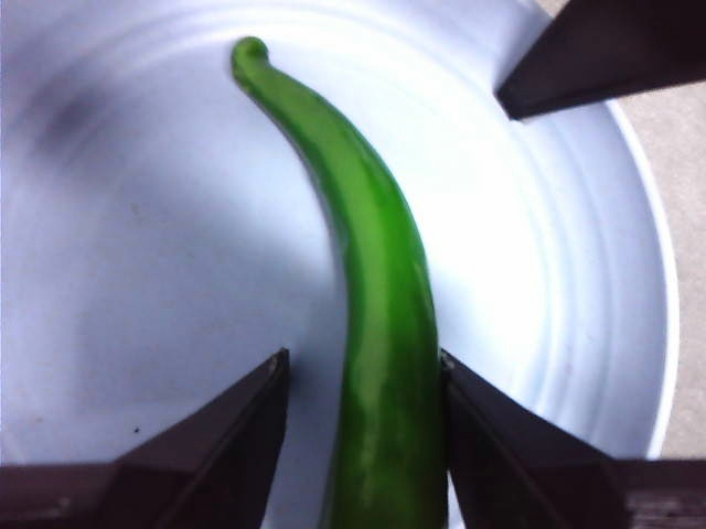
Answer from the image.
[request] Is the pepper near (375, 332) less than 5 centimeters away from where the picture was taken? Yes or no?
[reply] No
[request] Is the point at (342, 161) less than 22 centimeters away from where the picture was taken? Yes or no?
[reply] Yes
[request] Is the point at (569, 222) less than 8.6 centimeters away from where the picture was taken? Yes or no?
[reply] No
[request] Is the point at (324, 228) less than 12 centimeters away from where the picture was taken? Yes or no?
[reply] No
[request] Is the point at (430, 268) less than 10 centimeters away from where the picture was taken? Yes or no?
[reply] No
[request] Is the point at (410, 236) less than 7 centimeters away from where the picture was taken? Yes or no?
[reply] No
